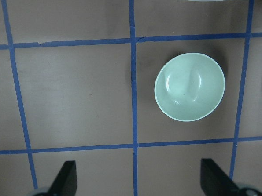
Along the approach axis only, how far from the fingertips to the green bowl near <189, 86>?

28.5 cm.

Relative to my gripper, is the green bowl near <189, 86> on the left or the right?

Right.

